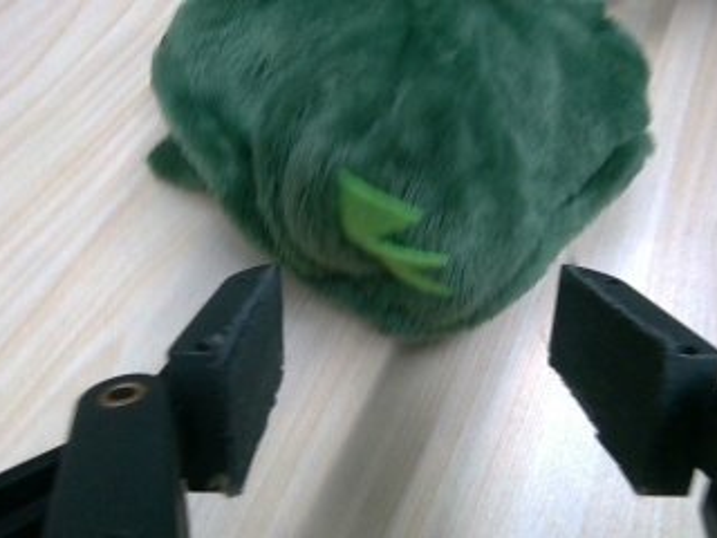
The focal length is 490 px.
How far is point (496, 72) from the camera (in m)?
0.125
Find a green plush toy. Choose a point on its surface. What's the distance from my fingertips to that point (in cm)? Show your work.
Where the fingertips would meet: pixel (418, 301), depth ≈ 11.4 cm
Green plush toy: pixel (411, 137), depth ≈ 11.6 cm
Forward = object depth − fingertip depth = 11.6 − 11.4 = 0.2 cm
Right of the fingertips ≈ -0.1 cm
Down from the fingertips ≈ -3.9 cm
Total distance = √(forward² + right² + down²) = √(0.2² + (-0.1)² + (-3.9)²) = 3.9 cm
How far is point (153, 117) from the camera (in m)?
0.196
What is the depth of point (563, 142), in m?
0.136
